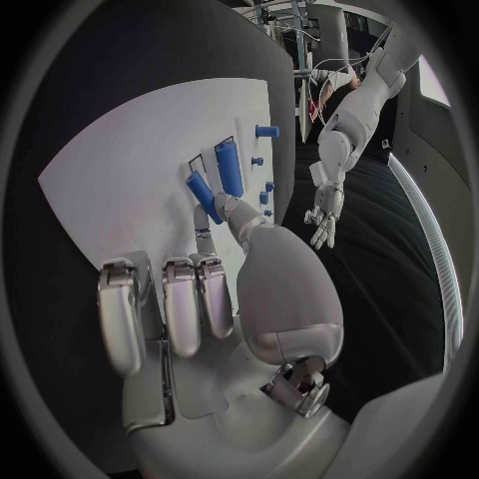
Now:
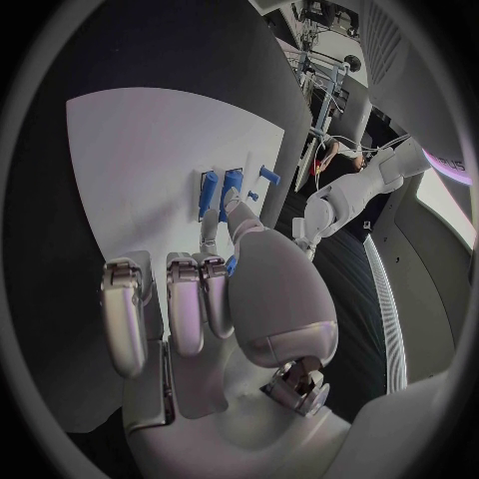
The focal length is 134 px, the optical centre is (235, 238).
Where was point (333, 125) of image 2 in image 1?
[316, 57]
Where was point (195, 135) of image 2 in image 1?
[167, 129]
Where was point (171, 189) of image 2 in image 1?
[163, 194]
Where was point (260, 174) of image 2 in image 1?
[257, 135]
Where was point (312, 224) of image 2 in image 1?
[332, 162]
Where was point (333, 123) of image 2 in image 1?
[315, 55]
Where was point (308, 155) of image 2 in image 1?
[304, 100]
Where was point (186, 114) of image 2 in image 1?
[149, 115]
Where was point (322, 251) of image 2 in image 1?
[350, 188]
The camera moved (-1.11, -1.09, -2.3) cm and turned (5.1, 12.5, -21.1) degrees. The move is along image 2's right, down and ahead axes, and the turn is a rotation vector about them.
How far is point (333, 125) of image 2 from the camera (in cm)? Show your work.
Same point in image 1: (316, 57)
Lens distortion: too large to triangulate
Depth ≈ 100.5 cm
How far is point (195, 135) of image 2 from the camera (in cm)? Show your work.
Same point in image 1: (167, 129)
Lens distortion: too large to triangulate
Depth ≈ 12.2 cm
